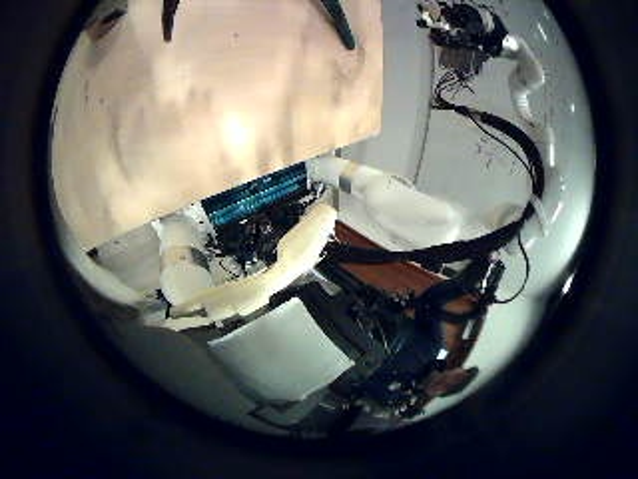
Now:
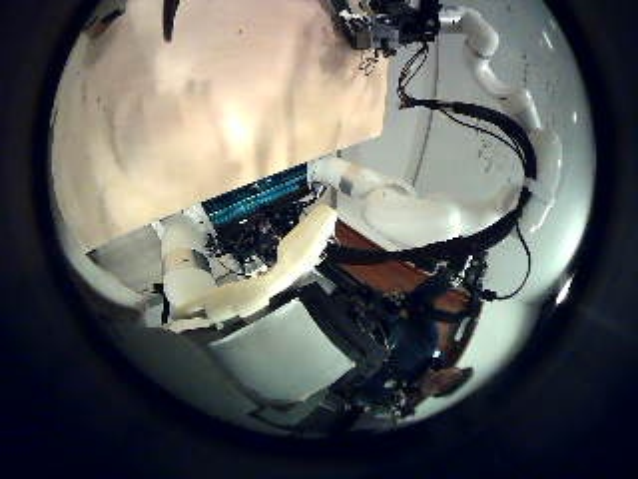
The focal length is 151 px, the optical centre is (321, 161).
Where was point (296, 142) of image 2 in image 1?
[294, 143]
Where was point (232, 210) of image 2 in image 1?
[231, 210]
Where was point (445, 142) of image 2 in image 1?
[445, 140]
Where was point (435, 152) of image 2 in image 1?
[434, 151]
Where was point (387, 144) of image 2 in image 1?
[388, 143]
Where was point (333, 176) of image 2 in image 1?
[333, 176]
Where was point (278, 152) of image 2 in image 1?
[276, 152]
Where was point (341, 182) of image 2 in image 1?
[341, 181]
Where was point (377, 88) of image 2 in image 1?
[374, 89]
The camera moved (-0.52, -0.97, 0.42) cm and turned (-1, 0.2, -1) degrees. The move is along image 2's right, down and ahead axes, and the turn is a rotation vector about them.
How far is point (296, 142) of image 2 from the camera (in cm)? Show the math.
Match in image 1: (294, 143)
Lens distortion: small
With the camera's turn undone = (294, 143) rotated by (1, -0.2, 1) degrees = (294, 140)
Parallax in x = 294 - 296 = -2 px, too small to triangulate
Estimated depth ≈ 38.4 cm
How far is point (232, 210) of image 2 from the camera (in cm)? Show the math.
Match in image 1: (231, 210)
Lens distortion: too large to triangulate
Estimated depth ≈ 36.2 cm
